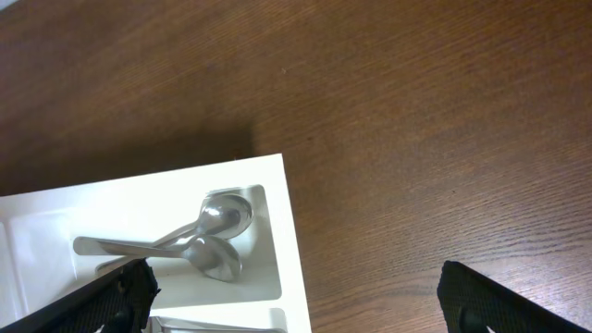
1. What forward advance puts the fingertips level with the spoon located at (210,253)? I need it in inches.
Looks like 5.7 inches.
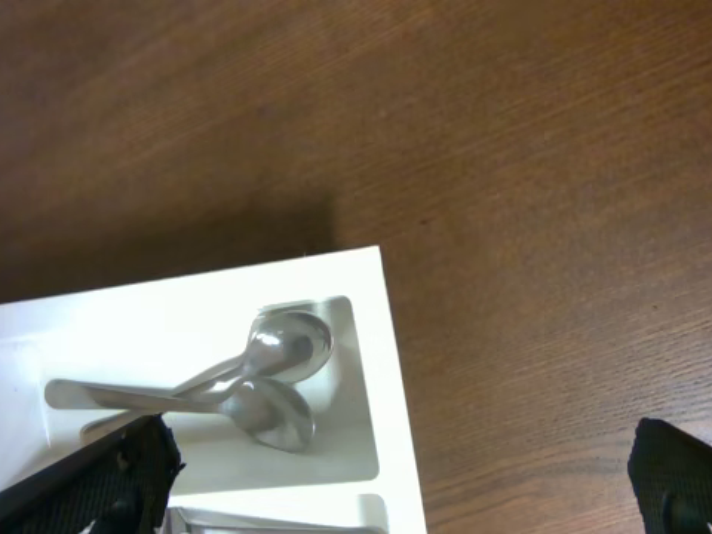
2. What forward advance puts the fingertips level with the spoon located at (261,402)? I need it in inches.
Looks like 5.8 inches.
